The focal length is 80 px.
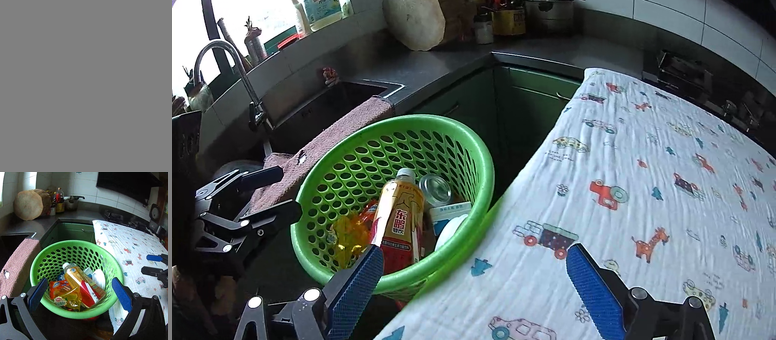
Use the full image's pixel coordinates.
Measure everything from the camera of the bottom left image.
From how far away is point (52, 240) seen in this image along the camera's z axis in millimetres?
529

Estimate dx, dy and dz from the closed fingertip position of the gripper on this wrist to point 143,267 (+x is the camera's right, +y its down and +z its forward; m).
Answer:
(0.136, -0.008, 0.007)

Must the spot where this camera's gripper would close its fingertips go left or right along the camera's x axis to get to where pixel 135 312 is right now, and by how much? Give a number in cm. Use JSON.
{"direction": "right", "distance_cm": 5.1}

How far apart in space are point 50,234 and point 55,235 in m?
0.115

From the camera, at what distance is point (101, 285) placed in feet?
0.852

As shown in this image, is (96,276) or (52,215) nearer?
(96,276)

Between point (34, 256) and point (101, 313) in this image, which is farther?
point (34, 256)

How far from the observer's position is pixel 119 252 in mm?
316

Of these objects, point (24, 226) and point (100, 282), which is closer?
point (100, 282)

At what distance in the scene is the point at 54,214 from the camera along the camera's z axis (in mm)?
661

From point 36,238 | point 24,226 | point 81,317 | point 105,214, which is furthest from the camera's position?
point 105,214

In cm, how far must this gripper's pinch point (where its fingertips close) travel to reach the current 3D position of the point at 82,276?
11.5

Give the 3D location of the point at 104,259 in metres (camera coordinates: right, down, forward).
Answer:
(0.078, 0.012, 0.292)

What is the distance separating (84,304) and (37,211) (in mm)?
696

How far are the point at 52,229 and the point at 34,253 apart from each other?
0.279 meters

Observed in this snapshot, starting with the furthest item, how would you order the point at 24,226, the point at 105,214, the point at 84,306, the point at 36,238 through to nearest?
the point at 105,214 → the point at 24,226 → the point at 36,238 → the point at 84,306

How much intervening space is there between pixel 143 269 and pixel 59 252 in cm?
28.5

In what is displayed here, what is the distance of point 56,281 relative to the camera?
27.9 centimetres

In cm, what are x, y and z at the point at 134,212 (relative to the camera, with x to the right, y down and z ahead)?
(84.6, -71.3, 99.1)

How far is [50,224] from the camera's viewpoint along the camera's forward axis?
1.586ft

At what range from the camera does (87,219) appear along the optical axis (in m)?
0.648

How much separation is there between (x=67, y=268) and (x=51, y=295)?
112 mm

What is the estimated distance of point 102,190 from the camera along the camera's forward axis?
812 mm

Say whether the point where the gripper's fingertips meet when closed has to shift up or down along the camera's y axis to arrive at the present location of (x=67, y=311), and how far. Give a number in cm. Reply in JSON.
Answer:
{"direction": "down", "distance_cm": 7.7}

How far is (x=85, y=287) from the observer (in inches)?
8.47

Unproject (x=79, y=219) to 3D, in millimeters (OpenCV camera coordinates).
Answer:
(-34, -308, 628)

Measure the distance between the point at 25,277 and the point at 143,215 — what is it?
1.687 m
